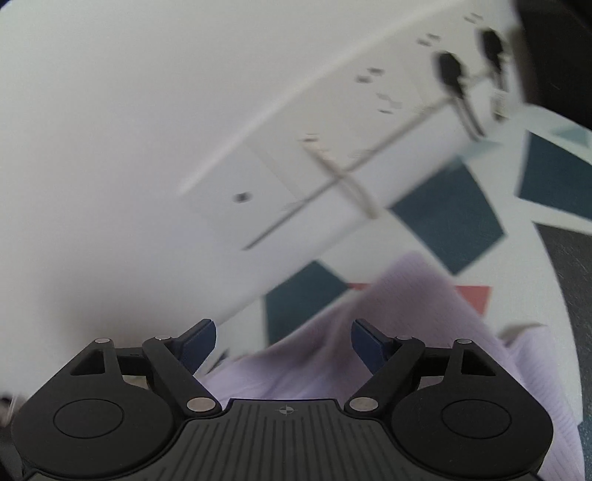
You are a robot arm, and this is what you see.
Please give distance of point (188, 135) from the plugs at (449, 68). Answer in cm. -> About 26.2 cm
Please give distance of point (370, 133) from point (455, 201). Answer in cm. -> About 10.4 cm
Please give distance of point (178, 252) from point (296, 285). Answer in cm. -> About 12.9 cm
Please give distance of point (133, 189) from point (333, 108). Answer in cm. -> About 18.6 cm
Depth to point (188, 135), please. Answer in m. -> About 0.201 m
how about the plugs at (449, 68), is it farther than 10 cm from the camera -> Yes
